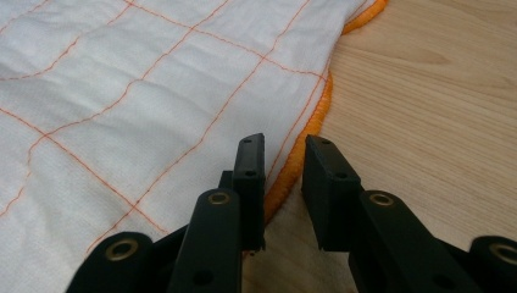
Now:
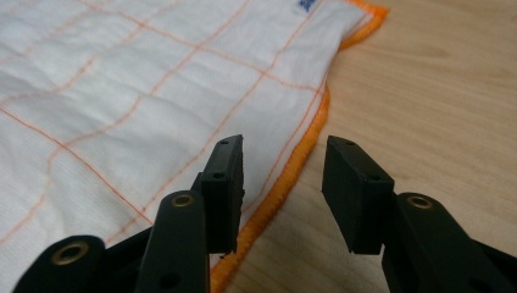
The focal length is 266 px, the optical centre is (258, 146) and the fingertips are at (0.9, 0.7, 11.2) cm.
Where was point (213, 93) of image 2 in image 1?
[210, 78]
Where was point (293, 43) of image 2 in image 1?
[293, 26]
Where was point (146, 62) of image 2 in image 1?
[136, 44]
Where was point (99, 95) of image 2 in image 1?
[85, 80]
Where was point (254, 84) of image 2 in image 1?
[253, 69]
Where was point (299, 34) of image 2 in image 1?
[300, 17]
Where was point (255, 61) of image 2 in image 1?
[254, 45]
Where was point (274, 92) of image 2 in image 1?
[275, 77]
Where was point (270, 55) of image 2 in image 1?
[269, 38]
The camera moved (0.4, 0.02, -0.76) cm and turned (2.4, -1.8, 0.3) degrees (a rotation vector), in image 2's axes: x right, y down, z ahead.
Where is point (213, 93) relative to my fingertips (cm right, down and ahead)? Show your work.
Match in image 1: (210, 78)
Lens distortion: small
Without the rotation = (210, 78) rotated by (-2.4, 1.8, -0.3) degrees = (219, 90)
Disparity in x = 219 − 213 = 6 px, too small to triangulate
Depth by eye ≈ 13.9 cm
Right of the camera = (x − centre x) × depth / focal length = (213 − 258) × 13.9 / 266 = -2.4 cm
Down from the camera = (y − centre y) × depth / focal length = (93 − 146) × 13.9 / 266 = -2.8 cm
From the fingertips = (right, down, depth) − fingertips = (-2.4, -2.8, 13.9) − (0.9, 0.7, 11.2) = (-3.3, -3.5, 2.7) cm
Between the fingers? no
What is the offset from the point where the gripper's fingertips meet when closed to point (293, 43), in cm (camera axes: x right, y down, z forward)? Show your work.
Match in image 1: (293, 26)
Lens distortion: small
Without the rotation = (293, 26) rotated by (-2.4, 1.8, -0.3) degrees = (300, 38)
Disparity in x = 300 − 293 = 7 px, too small to triangulate
Depth by eye ≈ 15.4 cm
Right of the camera = (x − centre x) × depth / focal length = (293 − 258) × 15.4 / 266 = 2.0 cm
Down from the camera = (y − centre y) × depth / focal length = (43 − 146) × 15.4 / 266 = -6.0 cm
From the fingertips = (right, down, depth) − fingertips = (2.0, -6.0, 15.4) − (0.9, 0.7, 11.2) = (1.1, -6.7, 4.2) cm
Between the fingers? no
